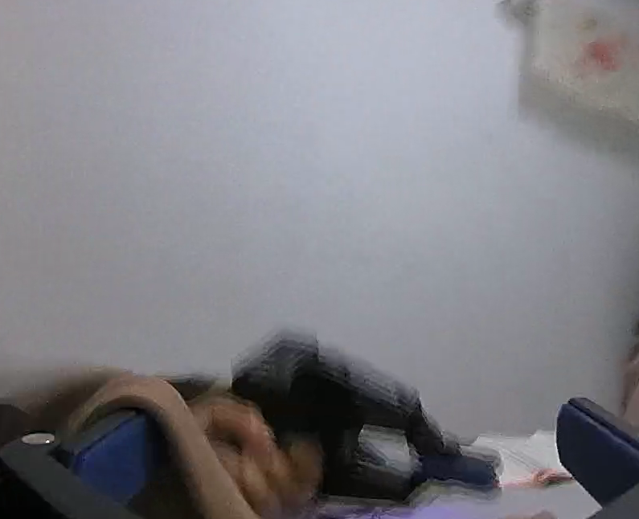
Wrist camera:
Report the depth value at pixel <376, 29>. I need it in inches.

89.1

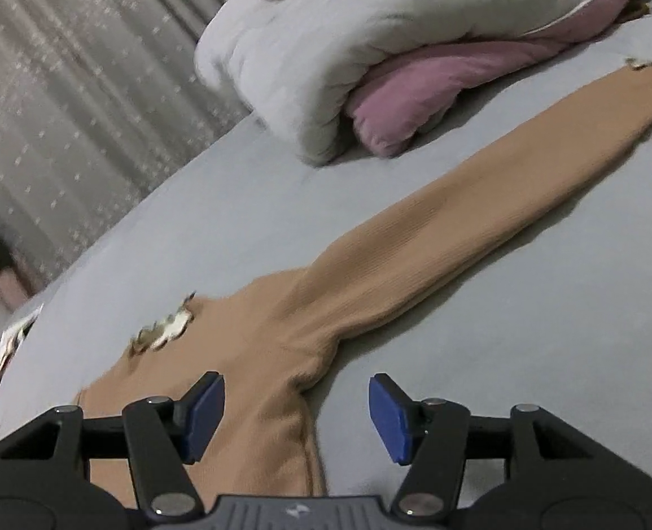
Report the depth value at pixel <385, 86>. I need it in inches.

16.6

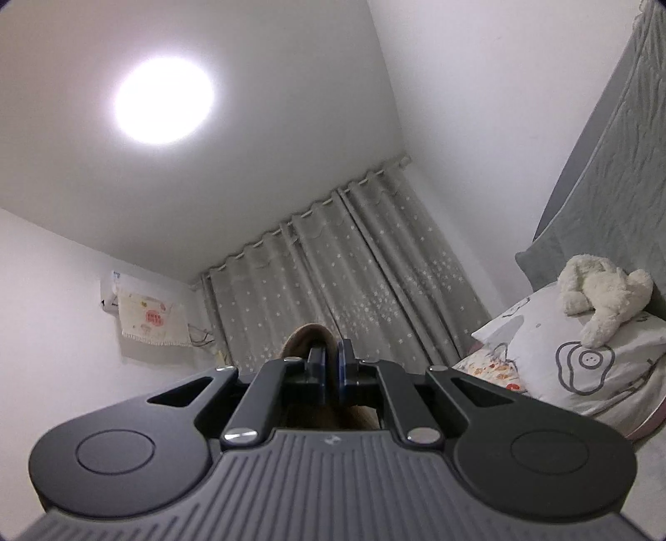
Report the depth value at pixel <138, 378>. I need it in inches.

83.3

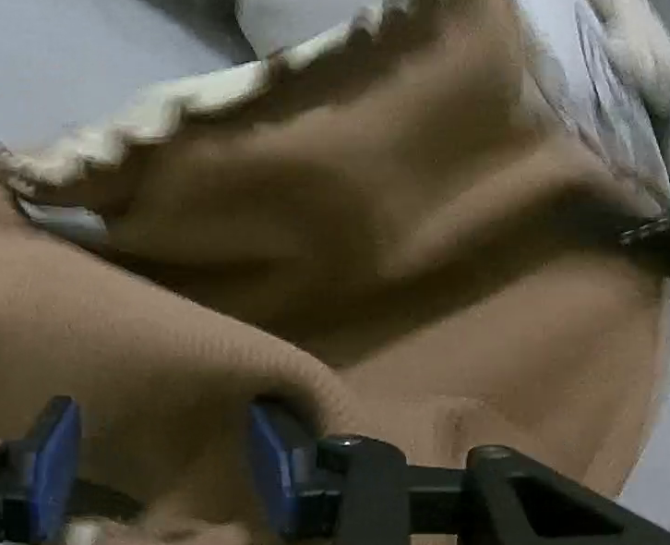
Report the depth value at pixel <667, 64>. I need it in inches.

36.0

